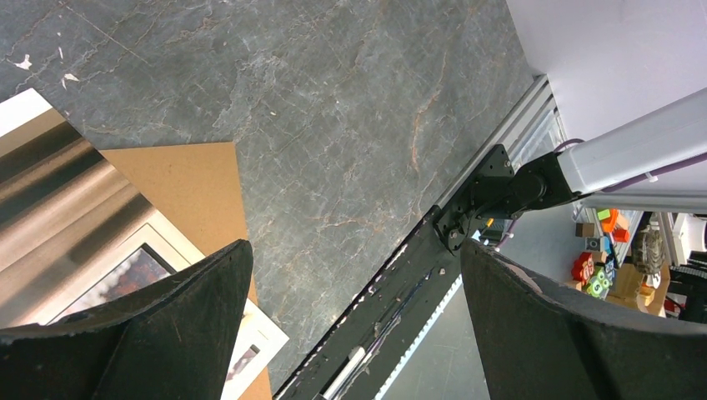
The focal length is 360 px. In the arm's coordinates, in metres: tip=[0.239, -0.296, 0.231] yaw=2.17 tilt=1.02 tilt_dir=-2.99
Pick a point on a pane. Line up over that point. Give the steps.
Pane: at (138, 271)
Going straight down, the gripper lands at: (217, 222)
Offset right in the picture ≈ -0.063 m
Offset up in the picture ≈ -0.037 m
Picture right, in the arm's axes = (cos(yaw), sin(yaw)) = (cos(2.17), sin(2.17)) = (-0.564, 0.826)
Picture up, in the arm's axes = (-sin(yaw), cos(yaw)) = (-0.826, -0.564)
Move = offset right × picture right + offset up × picture up = -0.063 × (-0.564, 0.826) + (-0.037) × (-0.826, -0.564) = (0.066, -0.031) m
Goal = tip + move = (0.239, -0.296) + (0.066, -0.031) = (0.305, -0.327) m
Distance to move = √(0.066² + (-0.031)²) = 0.073 m
Already lined up (within 0.02 m)? 0.073 ≥ 0.02, so no
